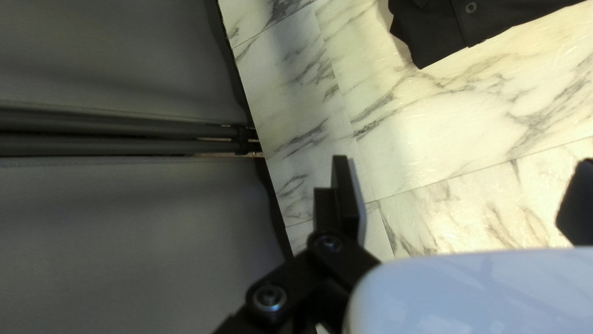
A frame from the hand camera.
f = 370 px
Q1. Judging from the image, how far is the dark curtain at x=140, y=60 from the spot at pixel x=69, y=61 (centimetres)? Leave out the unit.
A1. 10.0

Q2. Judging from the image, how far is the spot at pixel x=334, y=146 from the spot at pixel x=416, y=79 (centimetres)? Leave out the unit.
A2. 14.5

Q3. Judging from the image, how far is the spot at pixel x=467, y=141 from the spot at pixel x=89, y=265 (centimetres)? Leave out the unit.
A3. 44.3

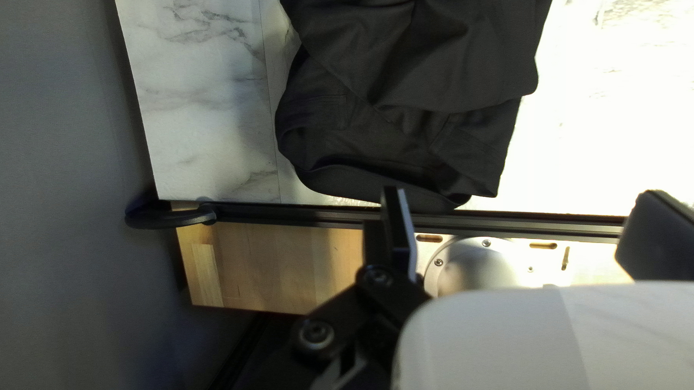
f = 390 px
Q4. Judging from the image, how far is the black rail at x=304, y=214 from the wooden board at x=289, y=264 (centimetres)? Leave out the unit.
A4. 8.6

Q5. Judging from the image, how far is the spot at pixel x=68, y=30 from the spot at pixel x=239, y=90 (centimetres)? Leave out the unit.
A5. 17.2

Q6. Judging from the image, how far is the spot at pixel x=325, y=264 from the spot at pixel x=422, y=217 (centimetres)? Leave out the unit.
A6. 14.0

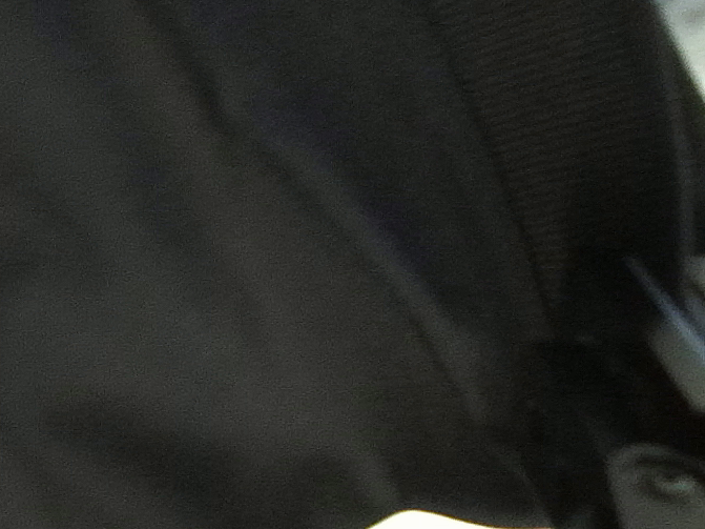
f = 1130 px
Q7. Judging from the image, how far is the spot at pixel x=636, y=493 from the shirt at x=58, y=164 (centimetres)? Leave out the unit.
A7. 11.0

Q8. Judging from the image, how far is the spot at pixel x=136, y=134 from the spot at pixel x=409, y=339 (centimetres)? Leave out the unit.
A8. 5.4

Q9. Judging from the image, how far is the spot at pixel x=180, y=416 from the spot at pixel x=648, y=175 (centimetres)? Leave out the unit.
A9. 9.3

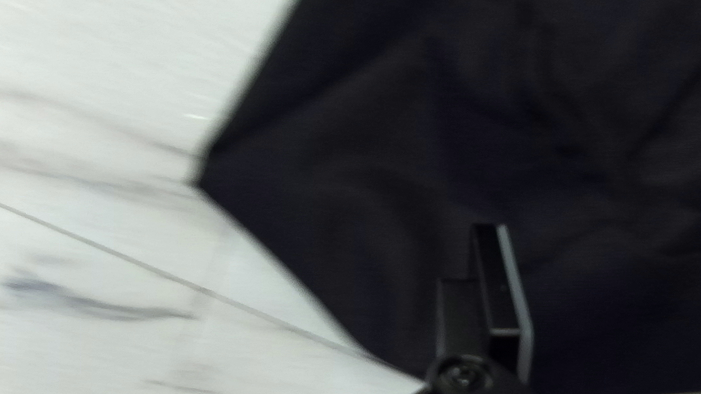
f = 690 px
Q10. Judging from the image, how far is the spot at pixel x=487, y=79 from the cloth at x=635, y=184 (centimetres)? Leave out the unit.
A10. 6.2

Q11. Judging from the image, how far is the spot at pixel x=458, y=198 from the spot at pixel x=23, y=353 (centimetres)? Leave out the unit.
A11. 18.1

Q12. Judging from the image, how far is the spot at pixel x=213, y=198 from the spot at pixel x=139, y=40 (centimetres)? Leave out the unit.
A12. 5.6

